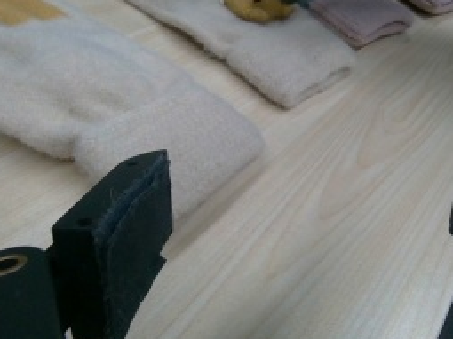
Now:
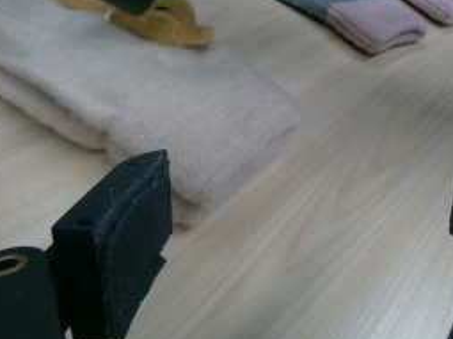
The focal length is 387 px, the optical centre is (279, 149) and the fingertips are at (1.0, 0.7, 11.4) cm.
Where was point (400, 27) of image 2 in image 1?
[385, 18]
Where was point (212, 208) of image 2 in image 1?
[189, 215]
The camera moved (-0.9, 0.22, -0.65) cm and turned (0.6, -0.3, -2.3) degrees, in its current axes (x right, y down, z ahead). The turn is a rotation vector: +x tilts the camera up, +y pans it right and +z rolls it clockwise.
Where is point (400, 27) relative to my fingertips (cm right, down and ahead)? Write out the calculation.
Match in image 1: (385, 18)
Lens distortion: small
Corrected for the turn = (385, 18) rotated by (-0.6, 0.3, 2.3) degrees = (392, 27)
Parallax in x = 392 - 400 = -8 px, too small to triangulate
Estimated depth: about 29.1 cm
Right of the camera = (x - centre x) * depth / focal length = (400 - 279) * 29.1 / 387 = 9.1 cm
Down from the camera = (y - centre y) * depth / focal length = (27 - 149) * 29.1 / 387 = -9.2 cm
From the fingertips = (right, down, depth) - fingertips = (9.1, -9.2, 29.1) - (1.0, 0.7, 11.4) = (8.1, -9.9, 17.7) cm
Would closing now pinch that exact spot? no
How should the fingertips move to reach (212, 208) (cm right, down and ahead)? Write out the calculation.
Match in image 1: (189, 215)
Lens distortion: small
Corrected for the turn = (189, 215) rotated by (-0.6, 0.3, 2.3) degrees = (188, 215)
Parallax in x = 188 - 212 = -24 px
Pixels from centre = 188 - 279 = -91 px
Depth = (focal length * move right - pixels from centre * move ahead) / parallax = (387 * (-0.9) - (-91) * (-0.65)) / (-24) = (-348.3 - 59.15) / (-24) = -407.45 / (-24) = 17.0 cm
Right of the camera = (x - centre x) * depth / focal length = (212 - 279) * 17.0 / 387 = -2.9 cm
Down from the camera = (y - centre y) * depth / focal length = (208 - 149) * 17.0 / 387 = 2.6 cm
From the fingertips = (right, down, depth) - fingertips = (-2.9, 2.6, 17.0) - (1.0, 0.7, 11.4) = (-3.9, 1.9, 5.6) cm
Would closing now pinch that exact spot? no
